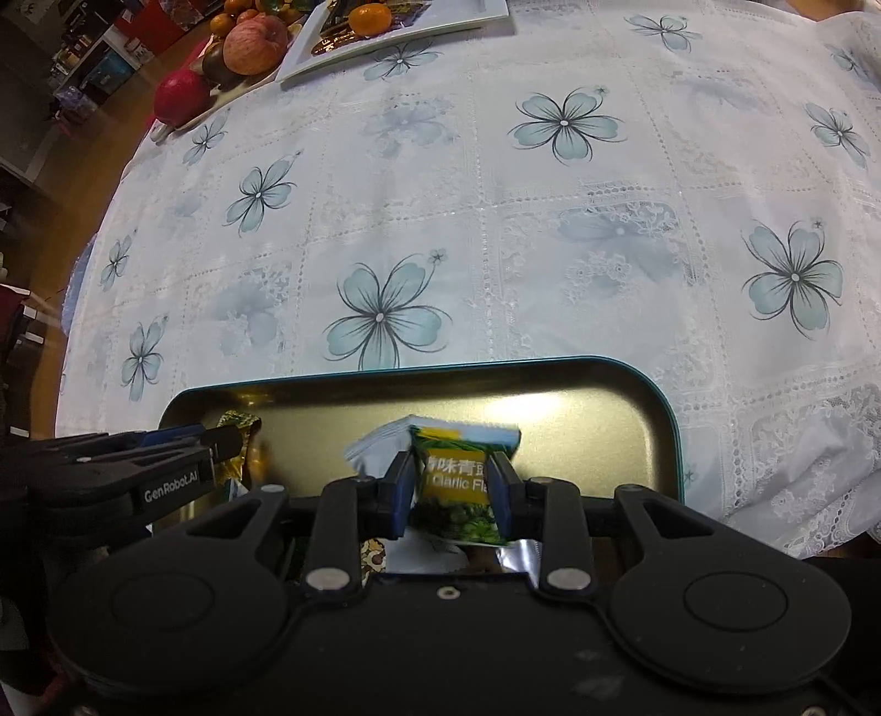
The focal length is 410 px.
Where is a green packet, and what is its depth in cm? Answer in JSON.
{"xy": [451, 508], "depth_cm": 13.3}
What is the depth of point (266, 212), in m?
0.295
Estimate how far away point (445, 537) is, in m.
0.135
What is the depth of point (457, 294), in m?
0.230
